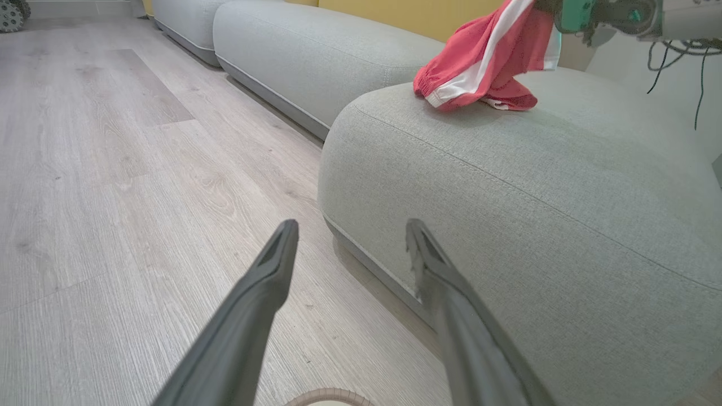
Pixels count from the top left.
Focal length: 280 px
The grey-green seat located at x=507, y=186 lies at roughly 0.323 m from the camera.
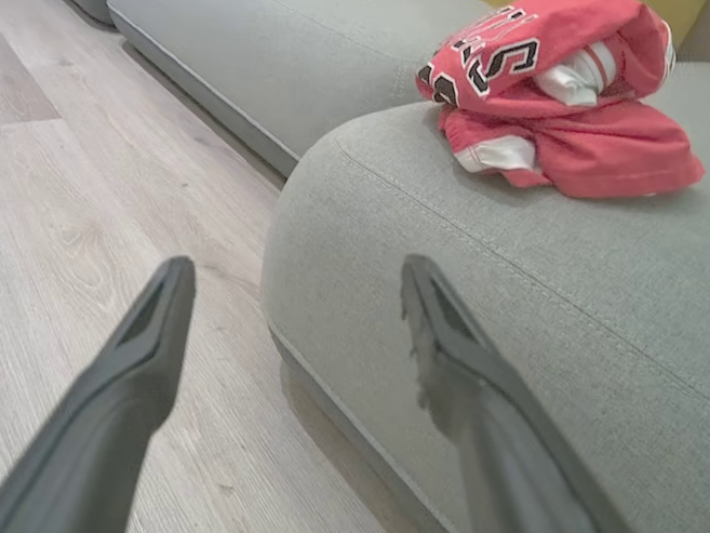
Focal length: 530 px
The grey-green seat located at x=705, y=323 lies at roughly 0.362 m from the camera.
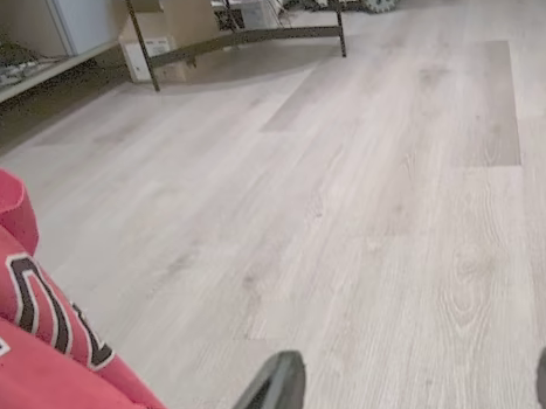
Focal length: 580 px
The spot at x=144, y=145 lies at roughly 1.892 m from the camera.
